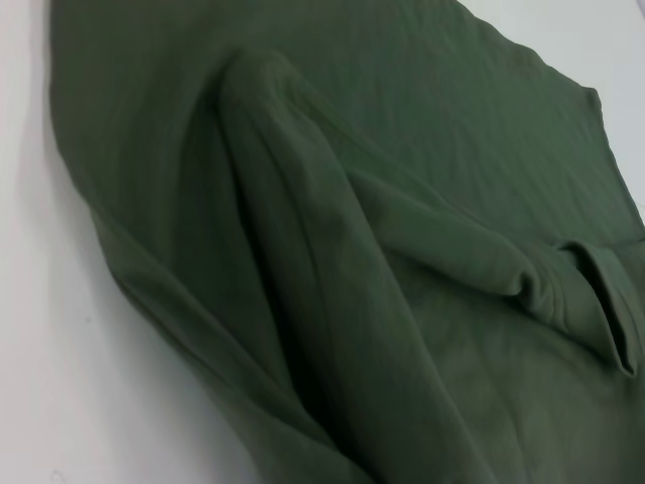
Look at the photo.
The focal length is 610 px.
Guess how far point (628, 111) is from the lens. Give it in inches. Answer: roughly 26.7 in
which is deeper point (626, 390) or point (275, 105) Answer: point (626, 390)
Give me the range from the camera to point (290, 448). Give it in inches. Answer: roughly 8.5 in
I'd like the distance from the camera to point (140, 56). Give it in inches. Answer: roughly 10.3 in
Along the viewing direction, how far away is point (199, 55) (inches)? Answer: roughly 11.1 in
Where along the depth axis is point (344, 392), counting from the camera (inches)? Answer: roughly 9.3 in
How far is point (626, 390) from point (628, 111) (inches)? Answer: roughly 15.6 in
In the actual world, point (344, 392) is how far from point (290, 448) (inches)? Answer: roughly 1.2 in
